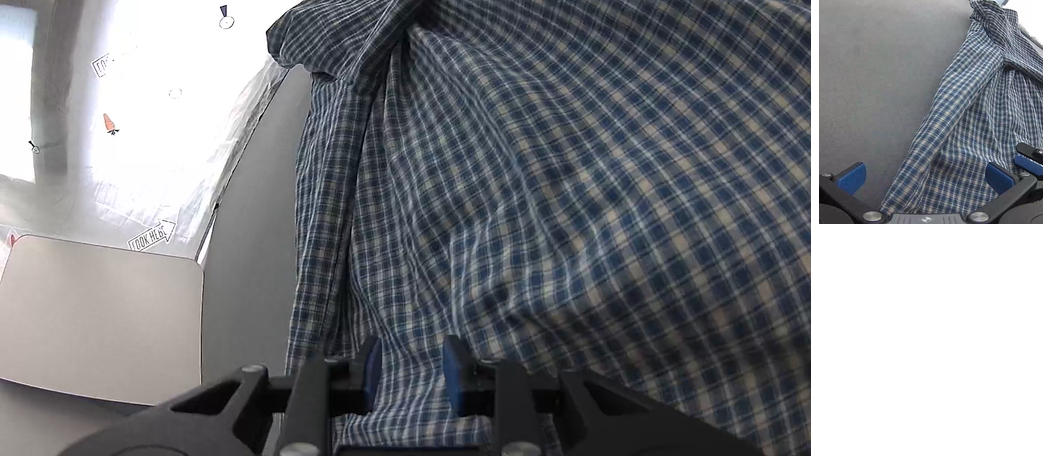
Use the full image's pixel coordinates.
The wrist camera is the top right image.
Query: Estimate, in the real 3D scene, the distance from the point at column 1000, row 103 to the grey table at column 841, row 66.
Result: roughly 283 millimetres
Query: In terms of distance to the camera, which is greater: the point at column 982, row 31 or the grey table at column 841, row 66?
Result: the point at column 982, row 31
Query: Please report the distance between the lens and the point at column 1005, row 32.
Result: roughly 411 millimetres
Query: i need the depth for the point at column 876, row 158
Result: roughly 195 millimetres
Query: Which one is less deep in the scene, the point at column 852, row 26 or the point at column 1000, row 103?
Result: the point at column 852, row 26
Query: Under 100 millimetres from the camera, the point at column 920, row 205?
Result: no
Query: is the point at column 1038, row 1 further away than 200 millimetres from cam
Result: yes
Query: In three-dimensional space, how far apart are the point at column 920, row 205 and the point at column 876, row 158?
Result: roughly 73 millimetres
